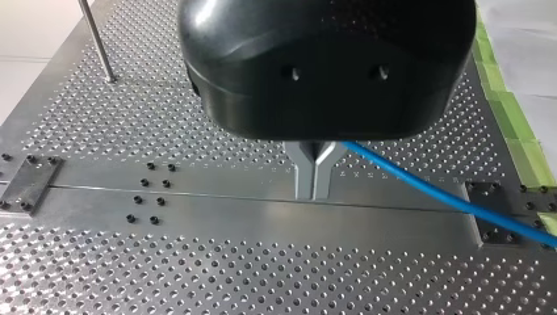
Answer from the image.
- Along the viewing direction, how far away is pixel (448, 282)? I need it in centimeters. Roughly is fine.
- Around 47 cm
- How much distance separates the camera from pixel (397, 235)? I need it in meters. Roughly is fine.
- Around 0.51 m
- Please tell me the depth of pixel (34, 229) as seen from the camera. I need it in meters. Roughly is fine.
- Around 0.51 m
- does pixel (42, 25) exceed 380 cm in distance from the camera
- No
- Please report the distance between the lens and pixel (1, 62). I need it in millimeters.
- Around 1822 mm
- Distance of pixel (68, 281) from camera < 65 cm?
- Yes
